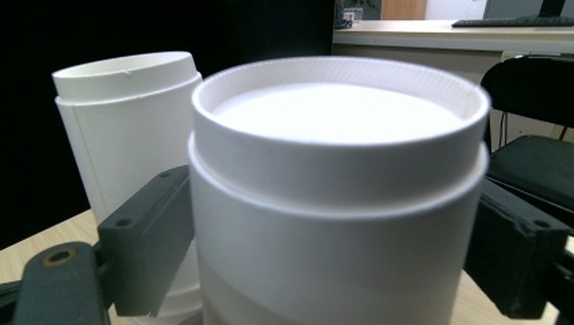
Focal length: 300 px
When you look at this picture and think about how far things are from the camera, which would you say is nearer, the spot at [173, 77] or the spot at [448, 60]?
spot at [173, 77]
Can you tell me which is farther away, the spot at [121, 272] or the spot at [553, 100]?
spot at [553, 100]
Verify: the spot at [81, 229] has smaller depth from the camera than the spot at [83, 80].
Nope
i need the depth for the spot at [114, 191]
In centimetres, please. Number only.
12.8
